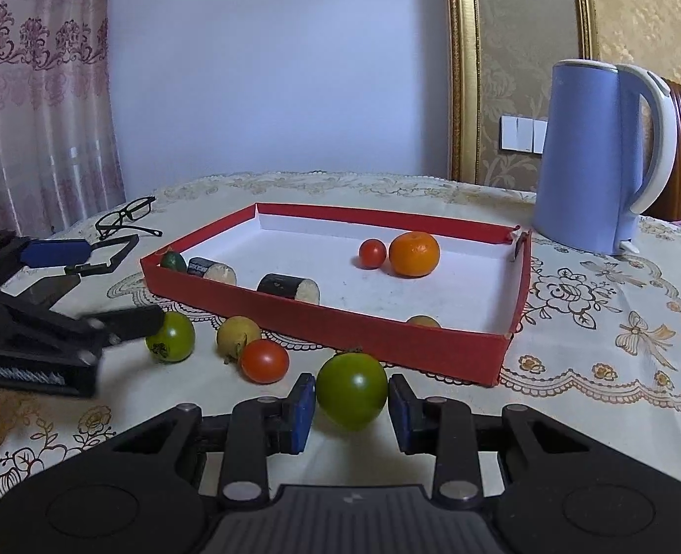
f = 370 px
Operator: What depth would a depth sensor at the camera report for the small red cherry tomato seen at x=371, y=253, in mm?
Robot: 331
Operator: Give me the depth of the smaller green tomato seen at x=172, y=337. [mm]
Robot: 220
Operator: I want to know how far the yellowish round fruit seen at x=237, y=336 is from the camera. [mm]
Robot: 218
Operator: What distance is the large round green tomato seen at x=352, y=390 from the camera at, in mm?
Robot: 128
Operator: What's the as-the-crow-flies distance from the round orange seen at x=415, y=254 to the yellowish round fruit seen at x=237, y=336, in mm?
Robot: 163
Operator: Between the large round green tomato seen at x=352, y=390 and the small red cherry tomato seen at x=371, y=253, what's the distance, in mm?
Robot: 214
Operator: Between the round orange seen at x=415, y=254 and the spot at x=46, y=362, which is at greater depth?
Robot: round orange seen at x=415, y=254
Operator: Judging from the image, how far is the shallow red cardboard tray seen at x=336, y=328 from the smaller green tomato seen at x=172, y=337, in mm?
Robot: 107
